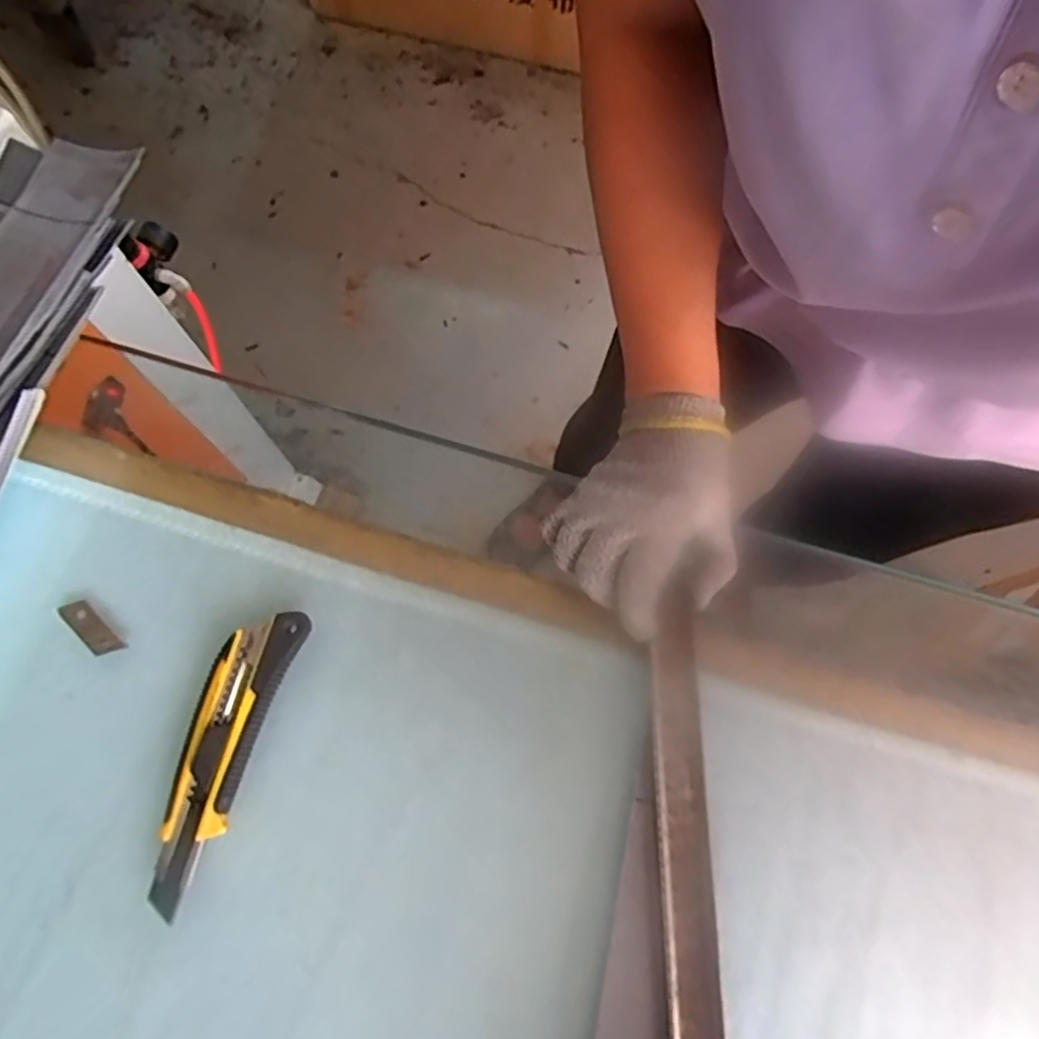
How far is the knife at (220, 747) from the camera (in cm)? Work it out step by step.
Edges: (290, 610), (161, 917)
Physical size across the view ≈ 18.8 cm
Apparent size = √((290 − 161)² + (917 − 610)²) = 333 px
Focal length ≈ 670 px
Depth = focal length × physical size / apparent size = 670 × 18.8 / 333 = 37.8 cm
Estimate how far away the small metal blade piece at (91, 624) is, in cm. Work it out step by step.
Edges: (68, 602), (113, 652)
Physical size across the view ≈ 4.1 cm
Apparent size = √((113 − 68)² + (652 − 602)²) = 67 px
Depth = focal length × physical size / apparent size = 670 × 4.1 / 67 = 41.0 cm
